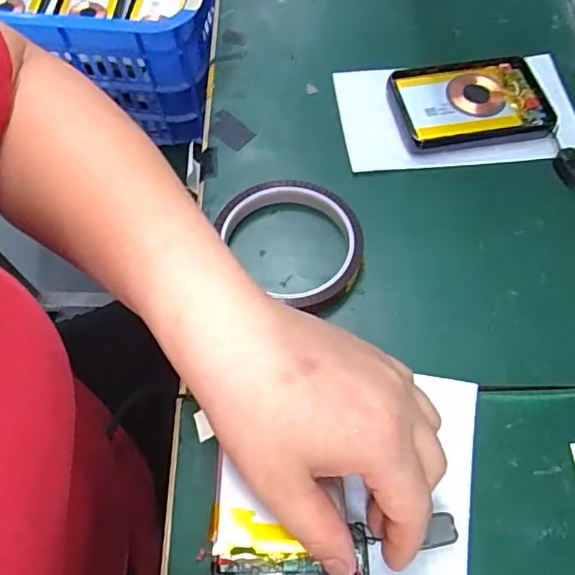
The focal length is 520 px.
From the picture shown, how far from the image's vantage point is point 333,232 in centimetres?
34.4

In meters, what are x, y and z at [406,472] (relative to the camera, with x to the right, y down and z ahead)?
(0.046, 0.071, 0.203)

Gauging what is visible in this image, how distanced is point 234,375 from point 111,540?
198mm

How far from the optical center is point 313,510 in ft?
0.696

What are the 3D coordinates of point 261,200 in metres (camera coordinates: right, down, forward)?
(-0.017, -0.057, 0.345)

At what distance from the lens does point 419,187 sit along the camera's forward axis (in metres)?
0.357

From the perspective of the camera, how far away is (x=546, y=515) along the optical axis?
259 mm

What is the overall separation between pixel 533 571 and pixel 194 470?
0.172m

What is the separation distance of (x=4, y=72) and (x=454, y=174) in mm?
278

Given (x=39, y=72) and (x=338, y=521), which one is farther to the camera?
(x=39, y=72)

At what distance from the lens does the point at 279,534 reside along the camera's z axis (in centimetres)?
24.0

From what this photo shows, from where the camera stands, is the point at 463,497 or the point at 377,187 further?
the point at 377,187

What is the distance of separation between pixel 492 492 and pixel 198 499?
150mm

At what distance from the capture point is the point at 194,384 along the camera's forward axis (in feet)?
0.699

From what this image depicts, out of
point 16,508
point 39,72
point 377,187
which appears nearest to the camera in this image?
point 16,508

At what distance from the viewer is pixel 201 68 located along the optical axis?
0.560 metres

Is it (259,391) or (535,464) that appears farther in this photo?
(535,464)

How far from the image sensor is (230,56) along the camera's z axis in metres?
0.419

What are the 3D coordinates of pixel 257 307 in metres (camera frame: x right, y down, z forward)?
(-0.013, 0.009, 0.225)

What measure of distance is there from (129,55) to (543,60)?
39.0 centimetres

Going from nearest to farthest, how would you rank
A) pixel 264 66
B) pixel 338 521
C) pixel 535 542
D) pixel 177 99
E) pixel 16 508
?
1. pixel 16 508
2. pixel 338 521
3. pixel 535 542
4. pixel 264 66
5. pixel 177 99

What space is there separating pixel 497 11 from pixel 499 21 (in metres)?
0.013

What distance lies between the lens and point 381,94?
0.389m
